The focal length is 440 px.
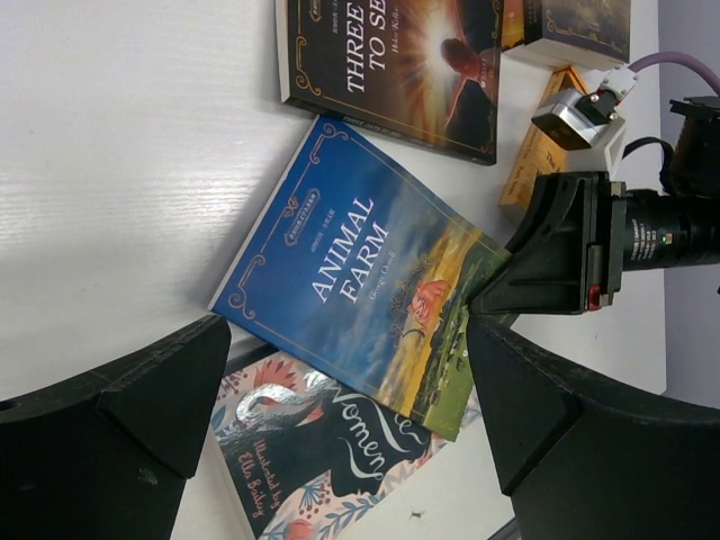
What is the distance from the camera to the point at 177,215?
23.2cm

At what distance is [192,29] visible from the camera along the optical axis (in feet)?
0.765

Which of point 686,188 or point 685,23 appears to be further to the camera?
point 685,23

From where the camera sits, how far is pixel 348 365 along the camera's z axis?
26.6cm

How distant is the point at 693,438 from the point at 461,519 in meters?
0.394

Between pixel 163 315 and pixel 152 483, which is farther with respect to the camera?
pixel 163 315

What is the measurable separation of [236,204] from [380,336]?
0.391ft

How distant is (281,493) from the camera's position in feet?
0.825

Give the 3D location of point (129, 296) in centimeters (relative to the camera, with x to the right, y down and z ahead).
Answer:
(-11.7, 1.0, 22.0)

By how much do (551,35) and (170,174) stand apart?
1.095 feet

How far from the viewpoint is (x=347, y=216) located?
276 millimetres

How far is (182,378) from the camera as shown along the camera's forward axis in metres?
0.115

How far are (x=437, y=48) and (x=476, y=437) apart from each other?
1.067 feet

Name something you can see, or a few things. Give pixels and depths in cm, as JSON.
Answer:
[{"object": "orange book", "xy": [538, 152], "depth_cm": 40.5}, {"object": "sunset-brown book", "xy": [394, 56], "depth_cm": 30.3}, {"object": "blue Animal Farm book", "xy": [360, 275], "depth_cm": 27.6}]

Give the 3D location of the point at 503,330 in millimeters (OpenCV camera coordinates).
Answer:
(40, 15, 124)

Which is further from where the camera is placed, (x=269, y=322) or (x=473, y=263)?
(x=473, y=263)

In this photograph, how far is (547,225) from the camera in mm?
314

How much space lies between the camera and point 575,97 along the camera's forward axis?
30.2 centimetres
